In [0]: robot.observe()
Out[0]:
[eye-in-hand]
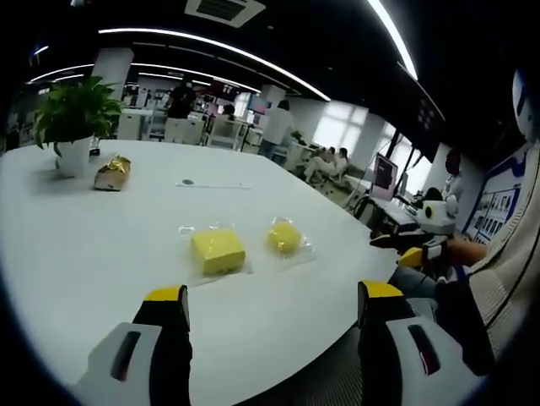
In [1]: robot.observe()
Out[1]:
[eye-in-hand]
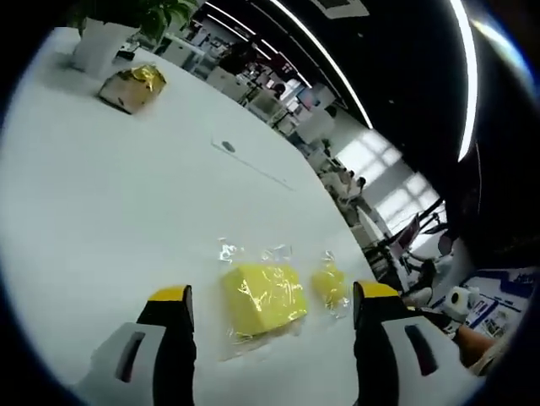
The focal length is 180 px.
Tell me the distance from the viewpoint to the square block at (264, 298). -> 0.15 metres or so.
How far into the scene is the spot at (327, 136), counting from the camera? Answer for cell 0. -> I'd say 5.23 metres.
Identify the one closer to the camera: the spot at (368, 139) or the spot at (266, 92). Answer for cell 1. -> That would be the spot at (266, 92).
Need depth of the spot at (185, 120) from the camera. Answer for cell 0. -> The camera is 2.44 metres from the spot at (185, 120).
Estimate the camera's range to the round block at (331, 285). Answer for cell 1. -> About 0.27 metres from the camera.
